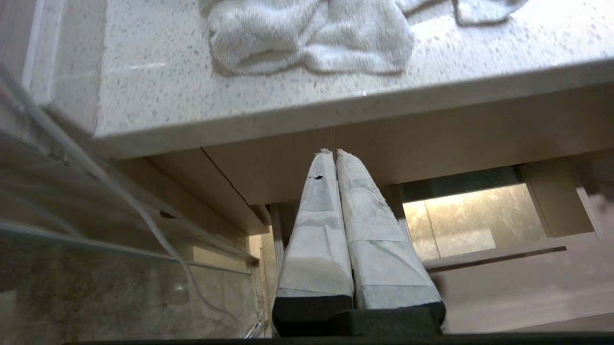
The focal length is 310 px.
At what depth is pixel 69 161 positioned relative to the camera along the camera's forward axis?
0.208 meters

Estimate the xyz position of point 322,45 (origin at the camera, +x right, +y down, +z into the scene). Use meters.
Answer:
(0.015, -0.101, 0.229)

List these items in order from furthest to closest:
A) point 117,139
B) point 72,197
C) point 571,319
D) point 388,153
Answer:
1. point 571,319
2. point 388,153
3. point 72,197
4. point 117,139

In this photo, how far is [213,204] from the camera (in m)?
0.508

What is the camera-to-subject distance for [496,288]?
2.348 feet

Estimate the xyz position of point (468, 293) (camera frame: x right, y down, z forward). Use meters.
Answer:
(0.391, 0.269, 0.714)

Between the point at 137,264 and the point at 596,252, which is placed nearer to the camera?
the point at 137,264

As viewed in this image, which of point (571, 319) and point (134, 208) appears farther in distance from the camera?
point (571, 319)

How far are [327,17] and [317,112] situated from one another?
2.81 inches

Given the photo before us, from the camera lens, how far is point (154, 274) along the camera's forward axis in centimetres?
37.8

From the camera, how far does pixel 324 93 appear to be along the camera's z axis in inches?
8.79

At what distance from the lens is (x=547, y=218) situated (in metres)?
0.750

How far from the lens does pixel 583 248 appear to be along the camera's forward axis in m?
0.735

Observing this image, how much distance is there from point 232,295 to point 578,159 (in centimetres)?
92.0

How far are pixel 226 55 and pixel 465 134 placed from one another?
31.9cm

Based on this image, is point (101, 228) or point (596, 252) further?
point (596, 252)

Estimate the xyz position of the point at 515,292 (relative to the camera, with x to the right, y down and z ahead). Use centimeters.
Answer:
(50.3, 26.5, 71.1)

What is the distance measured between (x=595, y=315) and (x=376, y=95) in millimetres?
854

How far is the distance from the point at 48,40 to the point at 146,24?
76 millimetres

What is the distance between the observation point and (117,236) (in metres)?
0.309

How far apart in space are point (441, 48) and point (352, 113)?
85mm

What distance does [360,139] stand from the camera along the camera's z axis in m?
0.357

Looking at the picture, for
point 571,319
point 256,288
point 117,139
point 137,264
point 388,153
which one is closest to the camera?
point 117,139
